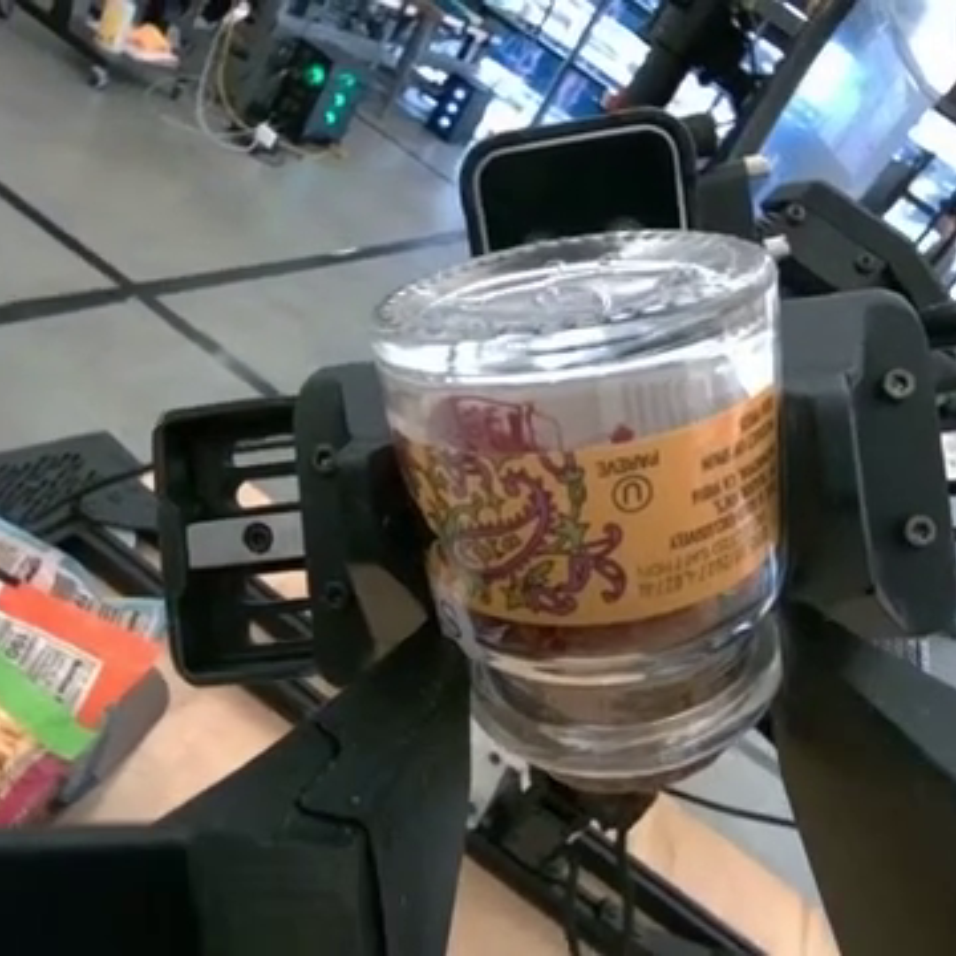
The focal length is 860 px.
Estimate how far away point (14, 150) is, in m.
2.783
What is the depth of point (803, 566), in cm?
10.2
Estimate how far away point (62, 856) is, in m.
0.035
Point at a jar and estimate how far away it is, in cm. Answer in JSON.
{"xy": [574, 357], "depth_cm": 7.6}
